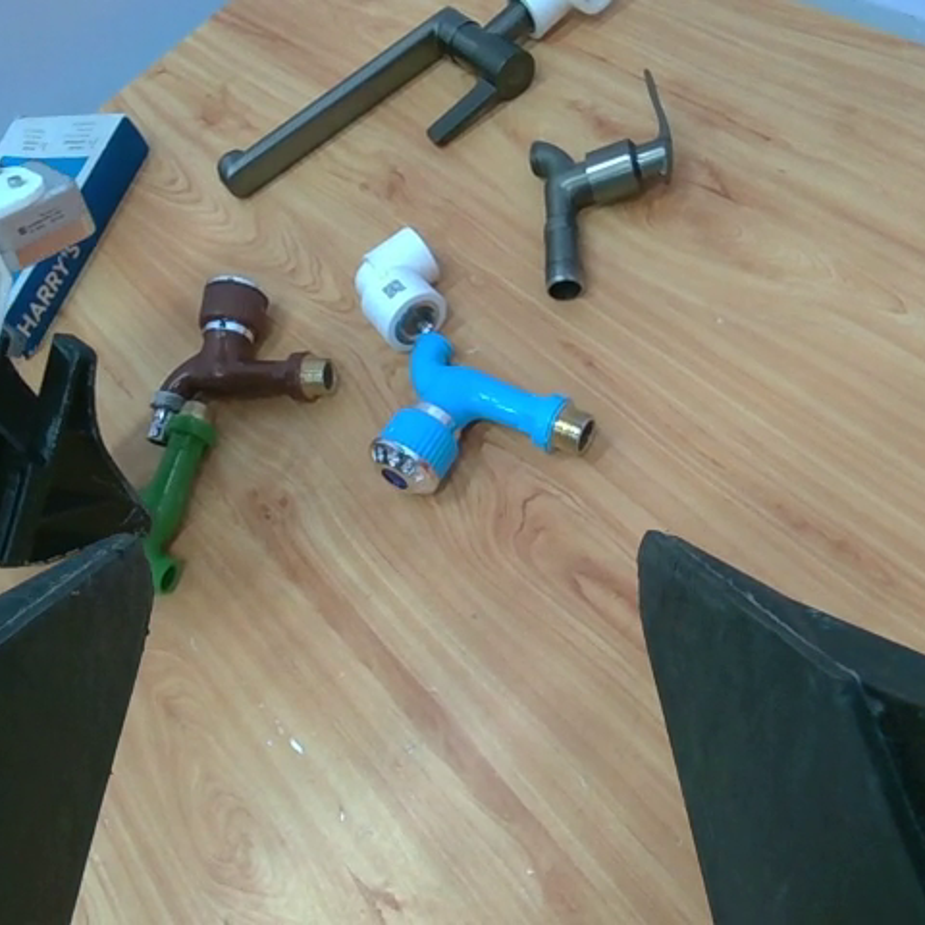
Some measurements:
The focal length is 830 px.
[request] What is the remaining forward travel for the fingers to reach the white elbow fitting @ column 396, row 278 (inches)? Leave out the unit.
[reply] 10.7
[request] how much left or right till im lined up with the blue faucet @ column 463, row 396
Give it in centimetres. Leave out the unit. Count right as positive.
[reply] 3.8
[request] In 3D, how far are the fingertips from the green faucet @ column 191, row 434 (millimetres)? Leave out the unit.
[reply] 326
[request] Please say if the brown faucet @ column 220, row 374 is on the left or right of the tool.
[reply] left
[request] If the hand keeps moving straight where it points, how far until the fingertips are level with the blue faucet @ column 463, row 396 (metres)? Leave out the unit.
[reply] 0.202
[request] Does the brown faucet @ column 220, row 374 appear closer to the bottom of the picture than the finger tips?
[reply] no
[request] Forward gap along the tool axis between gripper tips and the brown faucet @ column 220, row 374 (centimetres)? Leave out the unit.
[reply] 25.1
